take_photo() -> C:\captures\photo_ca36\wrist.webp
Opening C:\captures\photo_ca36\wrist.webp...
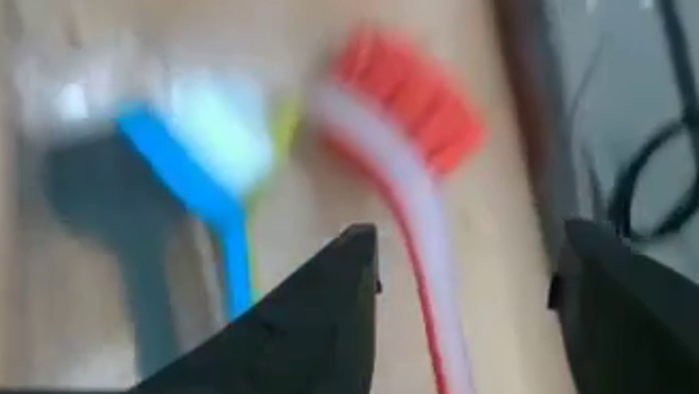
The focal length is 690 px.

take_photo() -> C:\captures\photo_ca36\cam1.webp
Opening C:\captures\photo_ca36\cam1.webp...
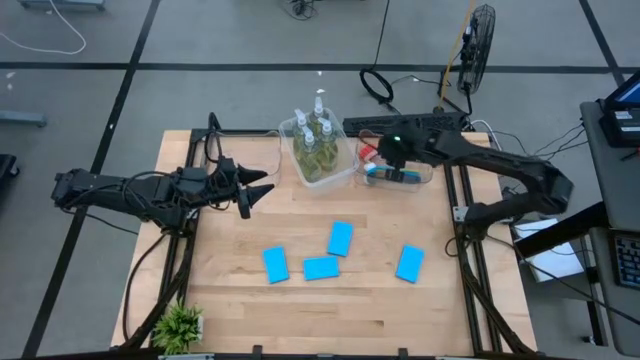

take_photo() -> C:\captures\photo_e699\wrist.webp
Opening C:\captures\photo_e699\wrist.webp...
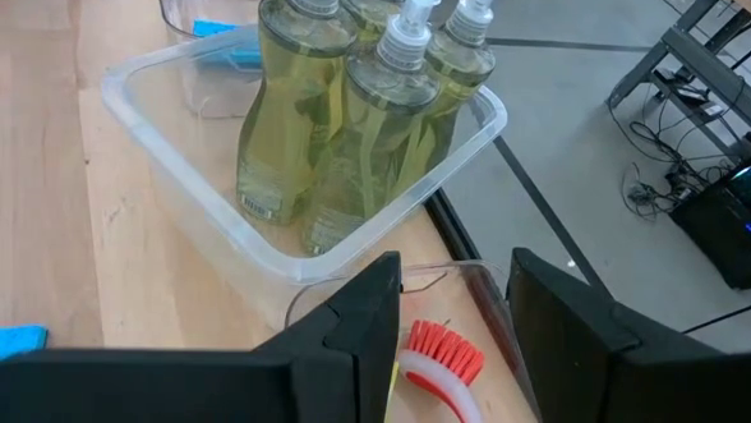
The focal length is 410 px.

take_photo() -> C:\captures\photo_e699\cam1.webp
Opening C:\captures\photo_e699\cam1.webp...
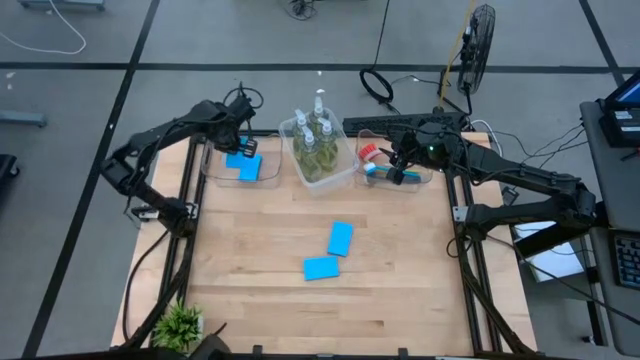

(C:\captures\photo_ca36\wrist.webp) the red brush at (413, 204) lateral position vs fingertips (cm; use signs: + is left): 0.4
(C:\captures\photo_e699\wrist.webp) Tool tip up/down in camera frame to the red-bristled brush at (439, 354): down
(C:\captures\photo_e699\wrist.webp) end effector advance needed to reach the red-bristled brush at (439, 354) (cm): 16.5
